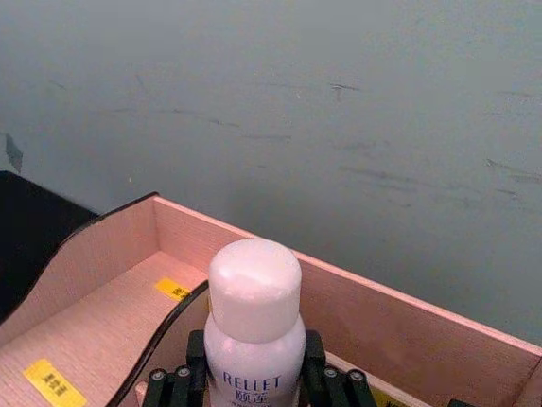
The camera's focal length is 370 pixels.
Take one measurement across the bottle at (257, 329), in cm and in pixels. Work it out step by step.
Actual span ~ 3.9 cm
Edges: (205, 332), (304, 327)
Apparent span = sqrt((304 - 205)**2 + (332 - 327)**2) = 99 px
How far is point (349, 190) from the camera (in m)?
0.30
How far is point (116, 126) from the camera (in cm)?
45.3
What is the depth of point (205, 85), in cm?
34.4
